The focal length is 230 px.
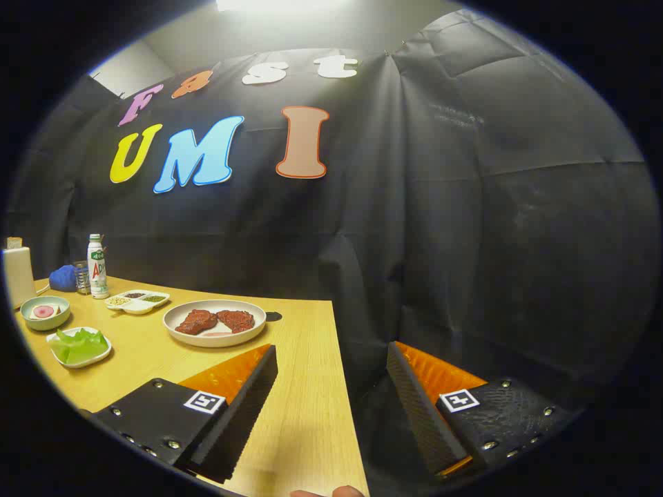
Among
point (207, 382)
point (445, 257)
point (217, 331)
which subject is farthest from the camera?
point (445, 257)

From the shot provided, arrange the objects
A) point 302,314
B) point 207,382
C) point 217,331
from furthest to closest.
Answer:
1. point 302,314
2. point 217,331
3. point 207,382

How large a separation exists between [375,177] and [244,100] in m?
0.549

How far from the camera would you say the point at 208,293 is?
1.671ft

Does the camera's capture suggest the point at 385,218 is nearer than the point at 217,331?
No

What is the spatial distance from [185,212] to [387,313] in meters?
0.677

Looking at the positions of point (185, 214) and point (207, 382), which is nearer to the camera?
point (207, 382)

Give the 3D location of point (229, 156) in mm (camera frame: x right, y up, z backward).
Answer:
(-302, 316, -571)

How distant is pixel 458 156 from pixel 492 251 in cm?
32.1

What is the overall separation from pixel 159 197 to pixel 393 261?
30.11 inches

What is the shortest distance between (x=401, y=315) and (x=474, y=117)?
767 millimetres

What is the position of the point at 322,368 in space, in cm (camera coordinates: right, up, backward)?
(-1.2, -15.9, -22.8)

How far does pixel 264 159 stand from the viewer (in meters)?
0.575

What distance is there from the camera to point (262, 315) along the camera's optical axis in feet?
1.144

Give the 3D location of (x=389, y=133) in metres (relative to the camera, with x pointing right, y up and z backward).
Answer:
(0.167, 0.392, -0.572)

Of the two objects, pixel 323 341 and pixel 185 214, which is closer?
pixel 323 341

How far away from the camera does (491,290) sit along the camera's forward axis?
0.450 meters

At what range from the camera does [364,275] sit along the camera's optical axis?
1.895ft

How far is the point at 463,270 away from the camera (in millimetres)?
505

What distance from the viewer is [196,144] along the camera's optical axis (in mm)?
568

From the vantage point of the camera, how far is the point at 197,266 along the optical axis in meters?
0.568

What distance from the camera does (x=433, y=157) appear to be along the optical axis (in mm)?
540

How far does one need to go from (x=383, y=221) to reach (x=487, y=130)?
0.503 metres
